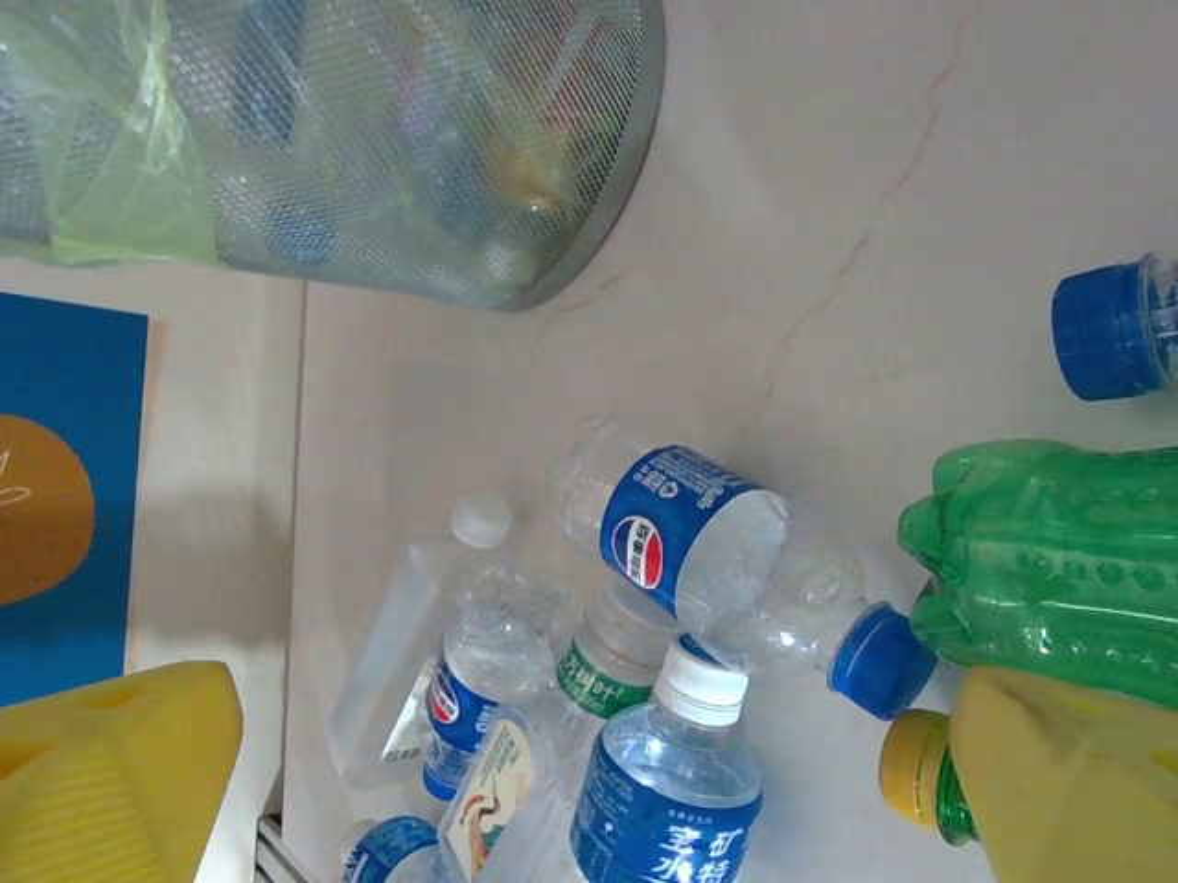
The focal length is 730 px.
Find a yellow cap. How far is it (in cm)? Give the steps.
Position in the image: (917, 736)
Endpoints: (905, 818), (918, 710)
Size in the image = √((918 - 905)² + (818 - 710)²) = 109 px
Real size ≈ 2.8 cm
Distance from the camera = focal length × real size / size in the image = 730 × 2.8 / 109 = 18.8 cm
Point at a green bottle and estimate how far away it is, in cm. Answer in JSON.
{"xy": [1044, 541], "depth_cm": 16.2}
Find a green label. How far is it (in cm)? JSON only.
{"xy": [595, 690], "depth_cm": 28.6}
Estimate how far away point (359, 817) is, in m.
0.540
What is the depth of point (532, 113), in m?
0.305
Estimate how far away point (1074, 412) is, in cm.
20.5
